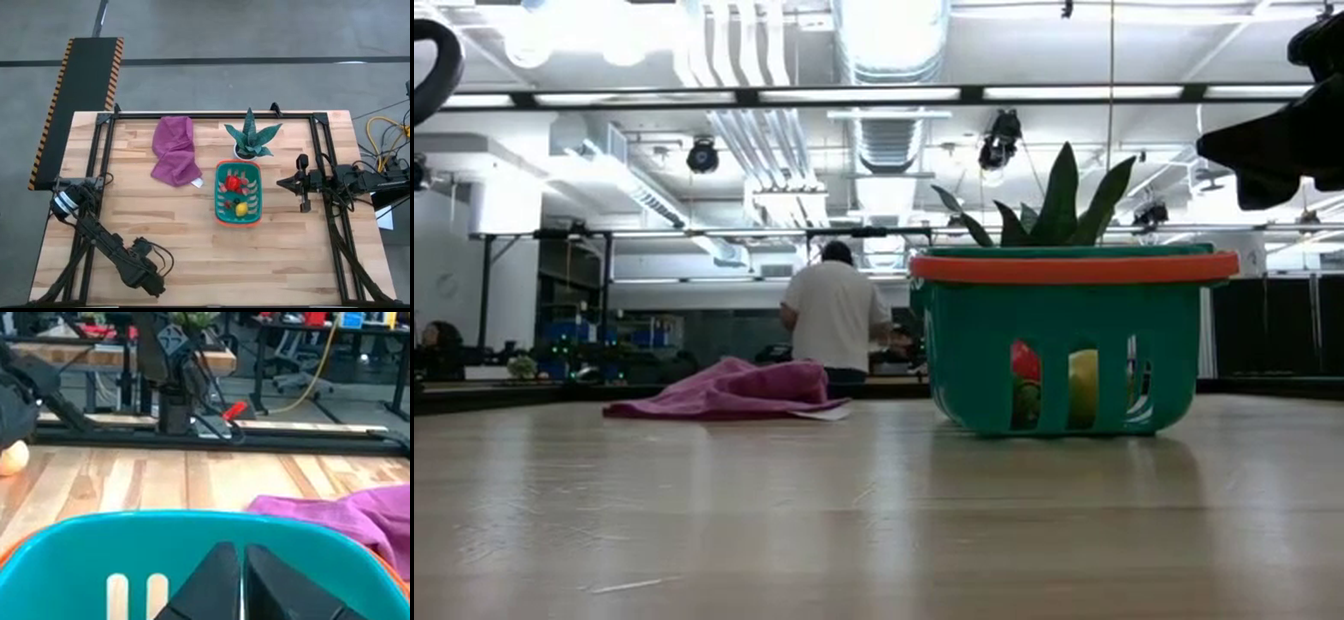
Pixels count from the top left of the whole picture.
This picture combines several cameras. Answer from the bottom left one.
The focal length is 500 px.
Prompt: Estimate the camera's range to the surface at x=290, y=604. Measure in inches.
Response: 3.0

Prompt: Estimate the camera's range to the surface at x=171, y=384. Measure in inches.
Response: 28.7

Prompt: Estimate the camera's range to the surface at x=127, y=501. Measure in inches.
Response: 22.8

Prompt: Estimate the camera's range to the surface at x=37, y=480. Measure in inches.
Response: 24.5

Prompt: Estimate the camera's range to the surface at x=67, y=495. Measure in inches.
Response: 22.9

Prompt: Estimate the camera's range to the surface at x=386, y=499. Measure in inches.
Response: 22.1

